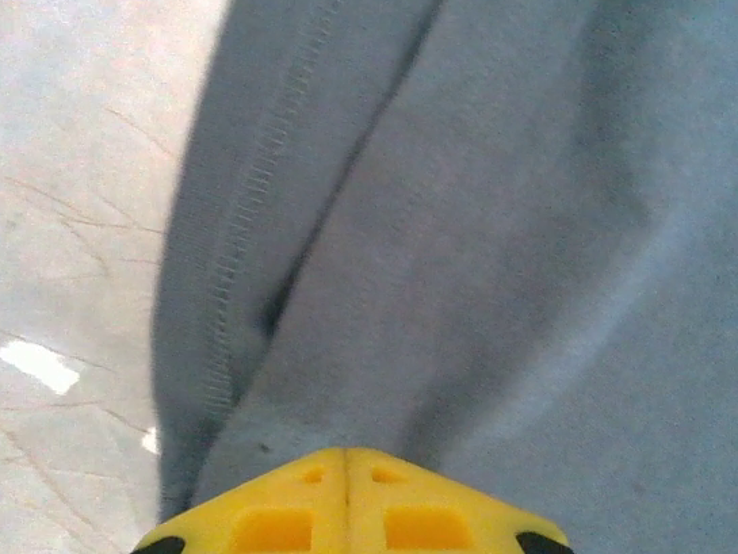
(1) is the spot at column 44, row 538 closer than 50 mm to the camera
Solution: Nope
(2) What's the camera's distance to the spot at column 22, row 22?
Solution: About 97 mm from the camera.
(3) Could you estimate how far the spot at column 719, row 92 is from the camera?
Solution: About 125 mm.
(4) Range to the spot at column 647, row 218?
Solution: Estimated at 122 mm.
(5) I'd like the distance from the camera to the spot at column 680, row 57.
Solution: The camera is 121 mm from the spot at column 680, row 57.
